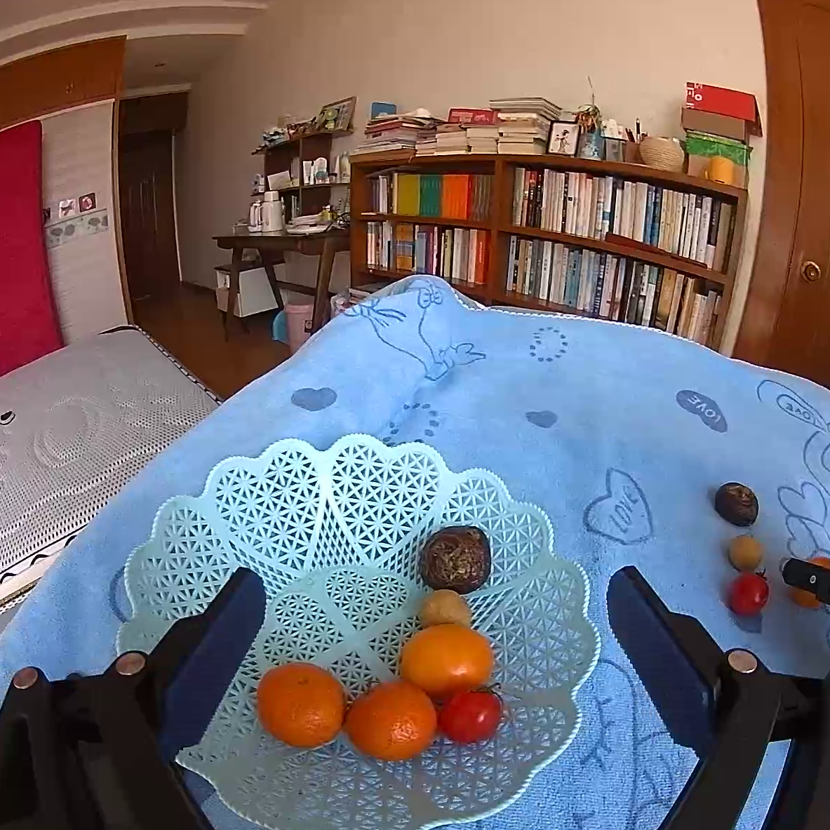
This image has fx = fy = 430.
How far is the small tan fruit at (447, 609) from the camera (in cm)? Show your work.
Real size ~ 2.5 cm
Edge pixels: (420, 609), (469, 609)
Size in the image = 469 - 420 = 49 px
Distance from the camera = focal length * real size / size in the image = 430 * 2.5 / 49 = 21.9 cm
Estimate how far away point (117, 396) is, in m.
1.167
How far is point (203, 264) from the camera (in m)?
3.852
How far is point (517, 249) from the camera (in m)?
1.423
